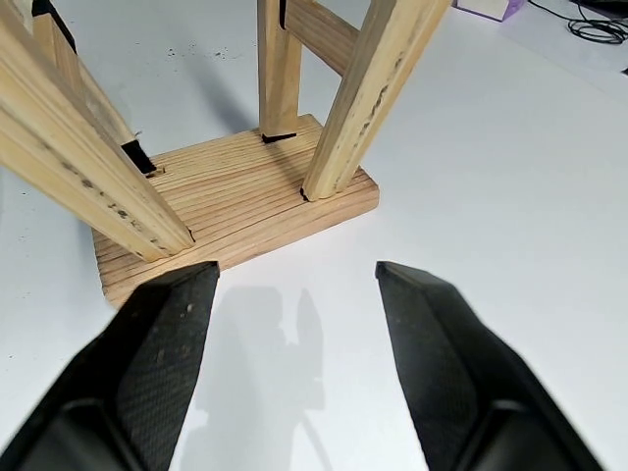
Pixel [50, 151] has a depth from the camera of 4.3 in.
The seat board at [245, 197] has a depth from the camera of 9.5 in.
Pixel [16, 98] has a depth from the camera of 3.5 in.
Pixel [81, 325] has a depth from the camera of 8.0 in.
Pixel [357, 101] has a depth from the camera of 6.5 in.
